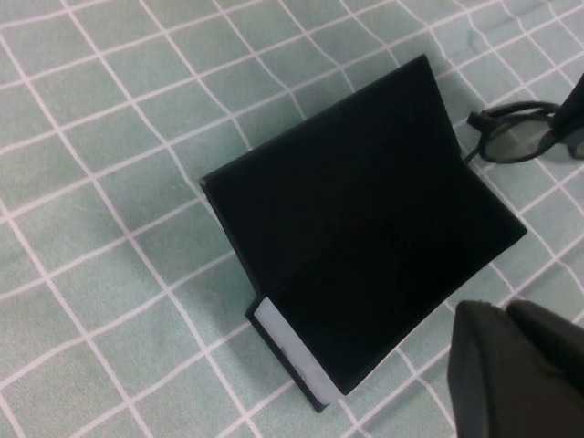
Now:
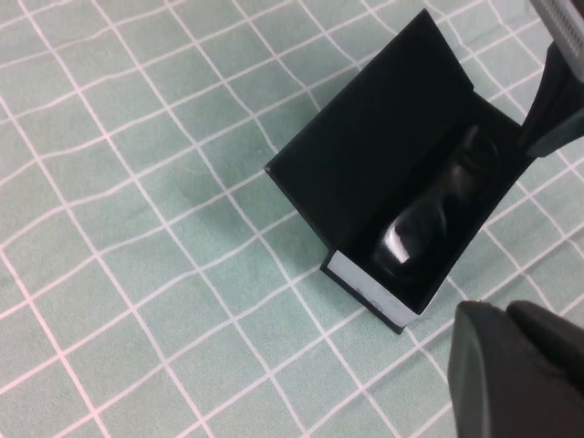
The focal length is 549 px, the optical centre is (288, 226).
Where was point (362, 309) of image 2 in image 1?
[291, 381]
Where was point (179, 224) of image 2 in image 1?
[64, 276]
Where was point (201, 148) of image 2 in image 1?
[98, 181]
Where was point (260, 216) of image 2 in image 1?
[170, 267]
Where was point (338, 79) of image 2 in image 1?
[268, 107]
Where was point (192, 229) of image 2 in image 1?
[80, 283]
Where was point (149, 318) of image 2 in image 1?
[16, 402]
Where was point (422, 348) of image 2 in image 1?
[360, 428]
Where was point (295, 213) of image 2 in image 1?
[215, 261]
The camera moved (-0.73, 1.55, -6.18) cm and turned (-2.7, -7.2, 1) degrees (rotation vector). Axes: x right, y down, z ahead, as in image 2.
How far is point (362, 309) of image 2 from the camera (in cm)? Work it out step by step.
Same point in image 1: (291, 381)
Lens distortion: small
Corrected for the turn = (291, 381) rotated by (2.7, 7.2, -1) degrees = (362, 354)
Shift in y = 354 − 309 = 45 px
Pixels from centre = 354 − 226 = 128 px
Depth = (focal length × move down − pixels from centre × move ahead) / shift = (549 × 1.55 − 128 × (-6.18)) / 45 = (850.95 − (-791.04)) / 45 = 1641.99 / 45 = 36.5 cm
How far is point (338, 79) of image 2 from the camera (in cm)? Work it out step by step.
Same point in image 1: (268, 107)
Lens distortion: small
Corrected for the turn = (268, 107) rotated by (2.7, 7.2, -1) degrees = (335, 79)
Shift in x = 335 − 338 = -3 px, too small to triangulate
Depth by eye ≈ 42.4 cm
